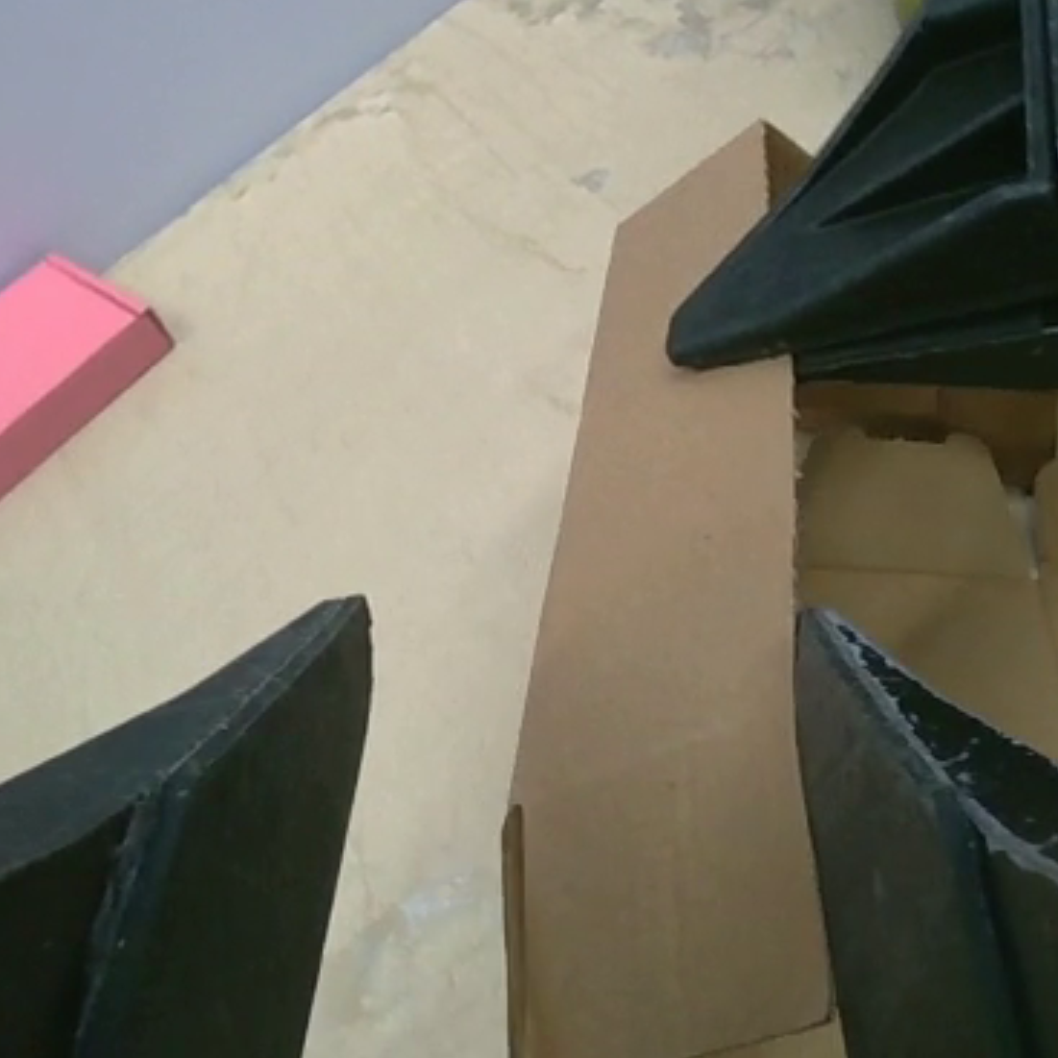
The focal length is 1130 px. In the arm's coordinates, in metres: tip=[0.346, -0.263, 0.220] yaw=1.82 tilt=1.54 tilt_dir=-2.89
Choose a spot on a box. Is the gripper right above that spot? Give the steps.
Box: pixel (670, 990)
Spot straight below the gripper: (640, 756)
Gap right in the image ≈ 0.003 m
Gap up in the image ≈ -0.035 m
Image right, in the arm's axes = (cos(yaw), sin(yaw)) = (cos(1.82), sin(1.82)) = (-0.247, 0.969)
Image up, in the arm's axes = (-sin(yaw), cos(yaw)) = (-0.969, -0.247)
Move = gap right × image right + gap up × image up = 0.003 × (-0.247, 0.969) + (-0.035) × (-0.969, -0.247) = (0.033, 0.012) m
Target = tip + move = (0.346, -0.263) + (0.033, 0.012) = (0.379, -0.251) m
Distance to move = √(0.033² + 0.012²) = 0.035 m
Lined up (within 0.02 m)? 0.035 ≥ 0.02, so no
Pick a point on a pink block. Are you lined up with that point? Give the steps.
Pink block: pixel (10, 384)
Spot straight below the gripper: (640, 756)
Gap right in the image ≈ -0.296 m
Gap up in the image ≈ 0.251 m
Image right, in the arm's axes = (cos(yaw), sin(yaw)) = (cos(1.82), sin(1.82)) = (-0.247, 0.969)
Image up, in the arm's axes = (-sin(yaw), cos(yaw)) = (-0.969, -0.247)
Move = gap right × image right + gap up × image up = -0.296 × (-0.247, 0.969) + 0.251 × (-0.969, -0.247) = (-0.170, -0.349) m
Target = tip + move = (0.346, -0.263) + (-0.170, -0.349) = (0.176, -0.612) m
Distance to move = √((-0.170)² + (-0.349)²) = 0.388 m
Lined up (within 0.02 m)? 0.388 ≥ 0.02, so no
